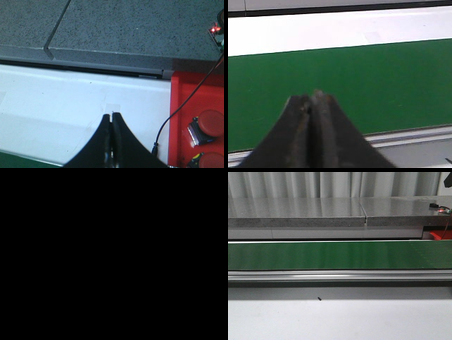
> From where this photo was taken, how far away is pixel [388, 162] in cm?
around 8.0 cm
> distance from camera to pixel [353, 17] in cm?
around 66.6 cm
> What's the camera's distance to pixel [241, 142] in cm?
around 35.1 cm
